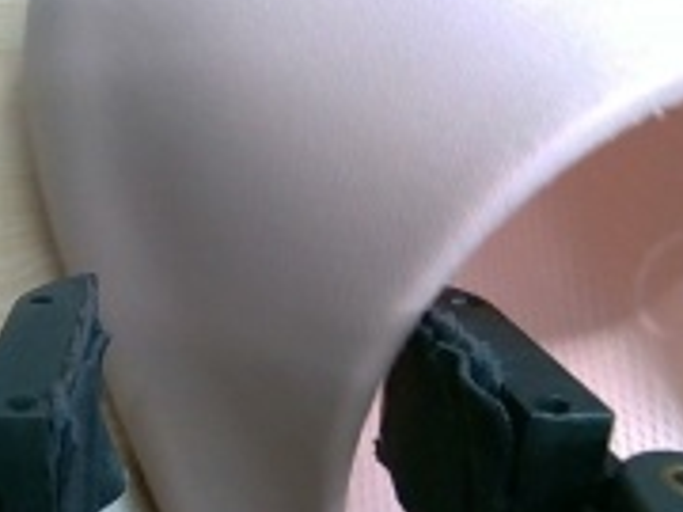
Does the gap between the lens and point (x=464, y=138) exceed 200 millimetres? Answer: no
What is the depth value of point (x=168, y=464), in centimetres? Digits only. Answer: 12.3
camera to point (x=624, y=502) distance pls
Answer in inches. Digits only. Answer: 2.9
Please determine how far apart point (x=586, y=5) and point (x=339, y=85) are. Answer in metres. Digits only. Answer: 0.035
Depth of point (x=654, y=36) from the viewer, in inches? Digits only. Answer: 4.4
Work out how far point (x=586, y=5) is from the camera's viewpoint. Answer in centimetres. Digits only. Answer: 11.8
